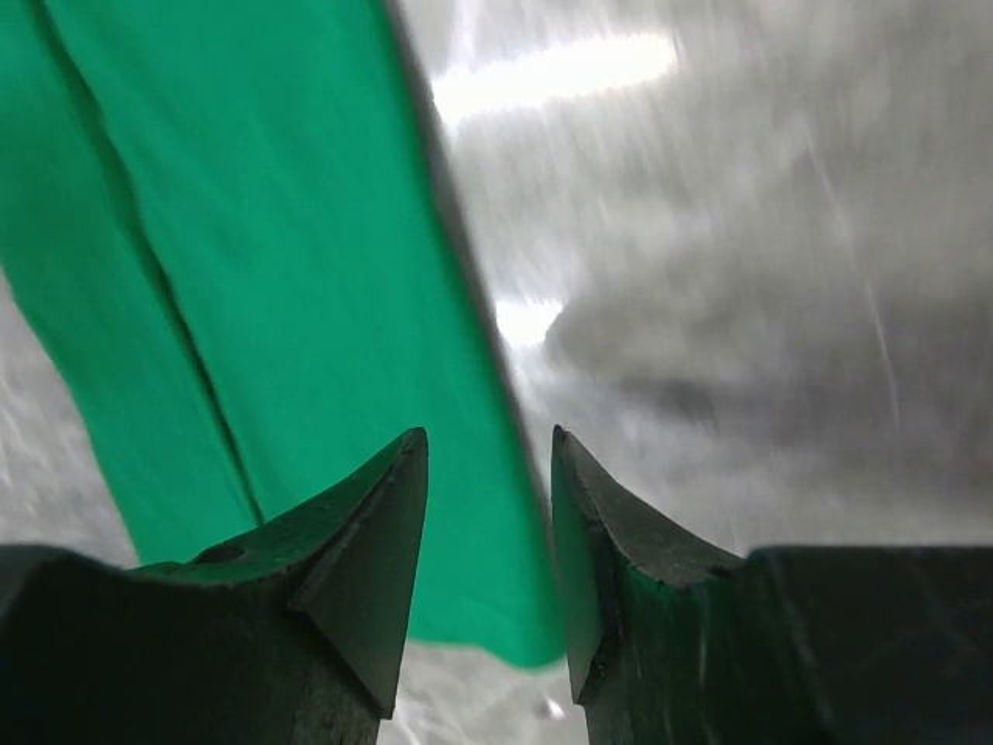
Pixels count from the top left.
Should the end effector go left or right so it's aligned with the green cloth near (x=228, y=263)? left
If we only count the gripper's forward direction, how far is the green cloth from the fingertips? 7.8 cm
